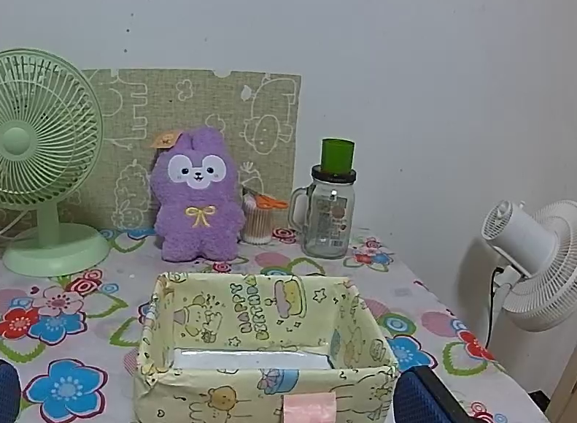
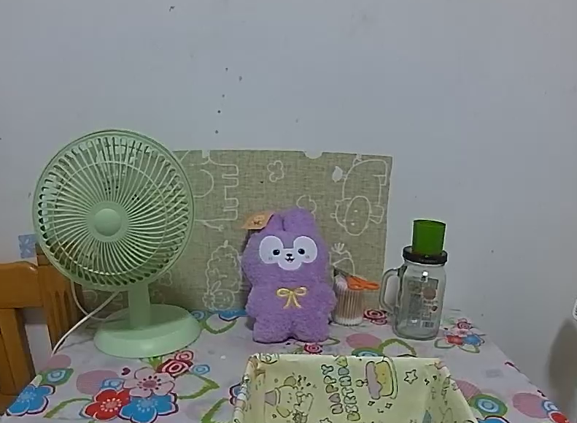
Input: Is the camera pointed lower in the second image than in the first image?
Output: no
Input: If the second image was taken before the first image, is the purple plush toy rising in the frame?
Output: yes
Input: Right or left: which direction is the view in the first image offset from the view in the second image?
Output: right
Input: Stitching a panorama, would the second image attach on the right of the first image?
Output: no
